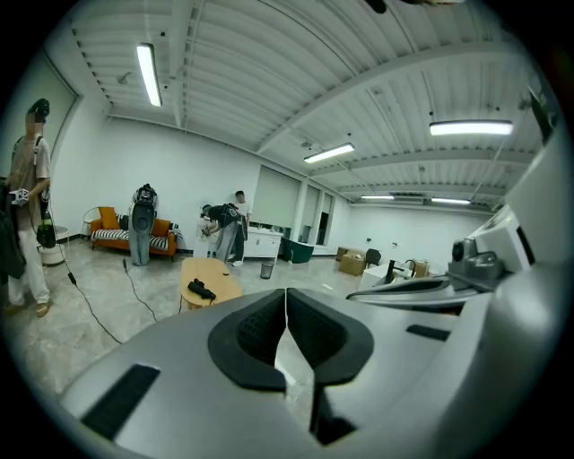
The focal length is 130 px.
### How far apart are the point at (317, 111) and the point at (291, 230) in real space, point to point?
3.43 m

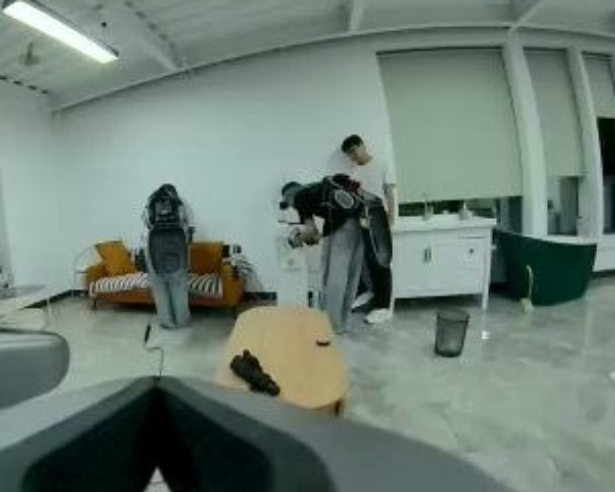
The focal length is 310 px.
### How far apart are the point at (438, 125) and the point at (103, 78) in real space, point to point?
3.77 m

